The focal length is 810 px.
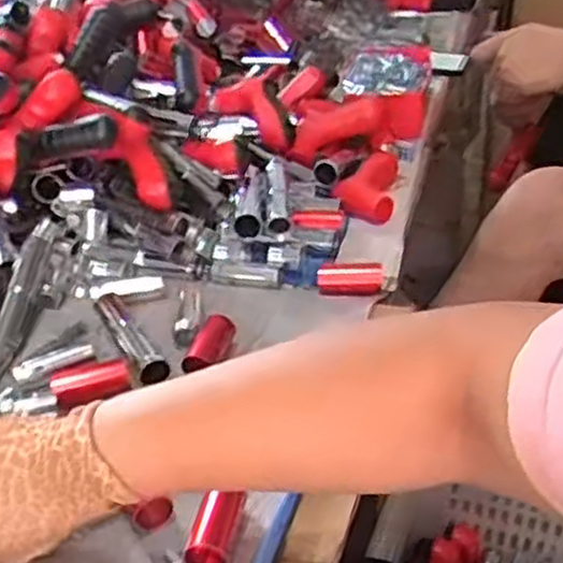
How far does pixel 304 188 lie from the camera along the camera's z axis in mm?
915

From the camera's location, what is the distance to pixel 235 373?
0.43 m

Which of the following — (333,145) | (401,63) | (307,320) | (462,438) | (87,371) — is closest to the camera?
(462,438)

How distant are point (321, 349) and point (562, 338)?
12.6 centimetres

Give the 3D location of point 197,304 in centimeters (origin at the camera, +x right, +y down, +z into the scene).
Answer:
(-7.9, 2.2, 76.8)

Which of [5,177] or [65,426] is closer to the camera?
[65,426]

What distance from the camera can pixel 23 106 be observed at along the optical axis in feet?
2.82

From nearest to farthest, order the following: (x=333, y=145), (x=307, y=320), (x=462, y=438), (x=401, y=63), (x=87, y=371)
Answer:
(x=462, y=438) < (x=87, y=371) < (x=307, y=320) < (x=333, y=145) < (x=401, y=63)

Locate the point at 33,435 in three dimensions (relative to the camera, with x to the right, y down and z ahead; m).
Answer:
(-0.137, 0.085, 0.444)

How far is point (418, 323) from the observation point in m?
0.42

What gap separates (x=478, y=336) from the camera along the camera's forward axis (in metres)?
0.40

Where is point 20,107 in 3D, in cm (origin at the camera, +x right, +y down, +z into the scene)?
(-27.0, -17.8, 86.0)

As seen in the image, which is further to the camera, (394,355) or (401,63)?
(401,63)

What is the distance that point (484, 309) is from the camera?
0.41 m

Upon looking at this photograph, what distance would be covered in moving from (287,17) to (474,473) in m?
1.33

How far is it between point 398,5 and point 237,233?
0.84 m

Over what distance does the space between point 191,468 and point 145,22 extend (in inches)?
31.97

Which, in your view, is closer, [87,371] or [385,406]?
[385,406]

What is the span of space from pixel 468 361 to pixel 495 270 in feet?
1.89

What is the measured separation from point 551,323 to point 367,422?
0.11 meters

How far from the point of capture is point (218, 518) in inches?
19.93

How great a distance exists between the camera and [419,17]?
147.6 centimetres

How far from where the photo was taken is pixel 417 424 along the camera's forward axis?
0.41m
